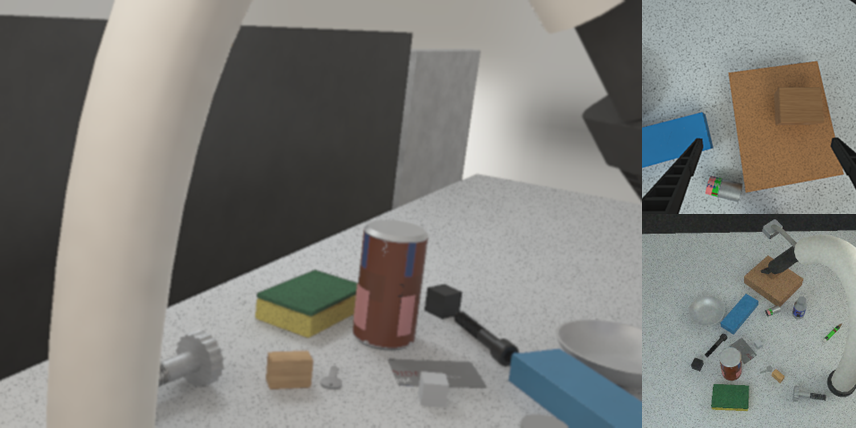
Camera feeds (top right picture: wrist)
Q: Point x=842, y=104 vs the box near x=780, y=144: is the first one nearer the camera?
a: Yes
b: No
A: b
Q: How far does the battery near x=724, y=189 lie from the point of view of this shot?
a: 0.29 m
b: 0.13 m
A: a
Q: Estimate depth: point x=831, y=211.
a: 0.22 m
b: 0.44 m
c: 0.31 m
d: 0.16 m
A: c
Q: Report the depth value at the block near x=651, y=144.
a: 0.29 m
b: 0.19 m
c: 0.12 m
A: a
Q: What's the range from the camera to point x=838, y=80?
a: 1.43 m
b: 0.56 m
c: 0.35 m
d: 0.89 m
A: c
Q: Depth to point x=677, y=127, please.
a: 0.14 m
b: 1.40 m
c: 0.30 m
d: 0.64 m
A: c
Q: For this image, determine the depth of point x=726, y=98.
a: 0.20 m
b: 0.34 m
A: b
